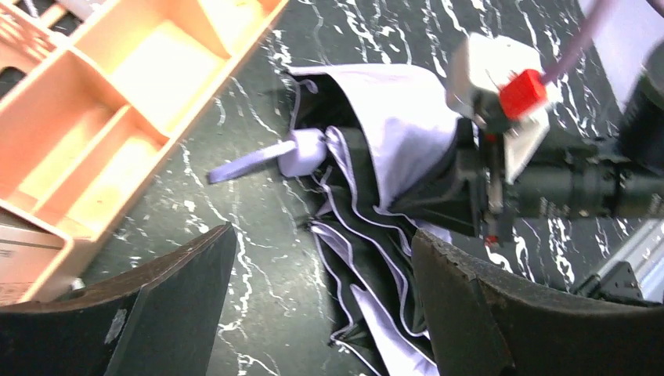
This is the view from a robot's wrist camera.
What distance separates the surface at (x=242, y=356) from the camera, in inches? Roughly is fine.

Seen from the camera, the surface at (x=242, y=356) lies at a depth of 11 inches.

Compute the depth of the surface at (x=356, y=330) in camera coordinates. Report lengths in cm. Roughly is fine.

The surface at (x=356, y=330) sits 31 centimetres from the camera.

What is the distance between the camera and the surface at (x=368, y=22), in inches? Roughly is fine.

The z-distance from the camera to the surface at (x=368, y=22) is 14 inches.

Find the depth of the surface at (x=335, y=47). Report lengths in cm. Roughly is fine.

The estimated depth of the surface at (x=335, y=47) from the camera is 34 centimetres.

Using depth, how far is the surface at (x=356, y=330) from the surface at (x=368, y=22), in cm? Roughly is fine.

The distance separating the surface at (x=356, y=330) and the surface at (x=368, y=22) is roughly 31 centimetres.

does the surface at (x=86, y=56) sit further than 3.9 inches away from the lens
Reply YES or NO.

YES

